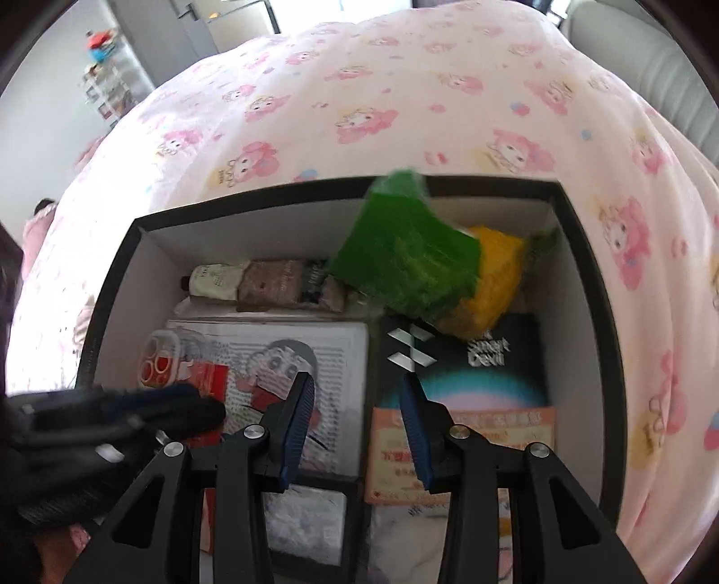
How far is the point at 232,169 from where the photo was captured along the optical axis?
0.294 meters

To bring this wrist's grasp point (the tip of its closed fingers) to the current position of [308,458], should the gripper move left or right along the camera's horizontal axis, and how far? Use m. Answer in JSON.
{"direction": "left", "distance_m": 0.028}

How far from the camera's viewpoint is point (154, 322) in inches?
7.21

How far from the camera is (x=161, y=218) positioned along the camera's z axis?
6.14 inches

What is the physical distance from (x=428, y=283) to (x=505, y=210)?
0.071 m

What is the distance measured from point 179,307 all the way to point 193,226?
3.07 inches

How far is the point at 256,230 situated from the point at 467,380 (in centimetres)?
15.5

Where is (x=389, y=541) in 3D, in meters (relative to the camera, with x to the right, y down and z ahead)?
(0.018, 0.125, 0.108)

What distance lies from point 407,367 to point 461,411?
0.039 meters

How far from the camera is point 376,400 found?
144 mm

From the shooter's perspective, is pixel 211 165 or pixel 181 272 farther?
pixel 211 165

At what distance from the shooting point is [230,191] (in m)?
0.278

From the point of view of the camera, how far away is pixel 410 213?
0.092 metres

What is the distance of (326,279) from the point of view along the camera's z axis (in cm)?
18.2

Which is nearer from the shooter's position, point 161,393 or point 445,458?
point 445,458

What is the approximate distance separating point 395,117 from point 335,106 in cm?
10.0

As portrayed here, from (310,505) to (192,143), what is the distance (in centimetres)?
49.4

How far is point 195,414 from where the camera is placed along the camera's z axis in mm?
104

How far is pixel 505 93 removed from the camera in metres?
0.261

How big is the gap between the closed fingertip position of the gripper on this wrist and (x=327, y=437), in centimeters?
4.0

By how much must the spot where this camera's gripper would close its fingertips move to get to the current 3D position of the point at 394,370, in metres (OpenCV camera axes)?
(0.020, -0.002, 0.021)

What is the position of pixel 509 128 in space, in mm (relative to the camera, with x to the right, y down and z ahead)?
(182, -213, 241)

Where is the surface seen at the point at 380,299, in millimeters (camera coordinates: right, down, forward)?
(14, -4, 157)

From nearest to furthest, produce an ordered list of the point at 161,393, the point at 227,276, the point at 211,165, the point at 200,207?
1. the point at 161,393
2. the point at 200,207
3. the point at 227,276
4. the point at 211,165

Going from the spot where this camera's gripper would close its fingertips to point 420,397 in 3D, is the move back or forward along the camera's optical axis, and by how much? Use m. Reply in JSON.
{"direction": "back", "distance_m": 0.031}

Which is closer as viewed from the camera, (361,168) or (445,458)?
(445,458)

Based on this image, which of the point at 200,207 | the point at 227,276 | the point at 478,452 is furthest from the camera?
the point at 227,276
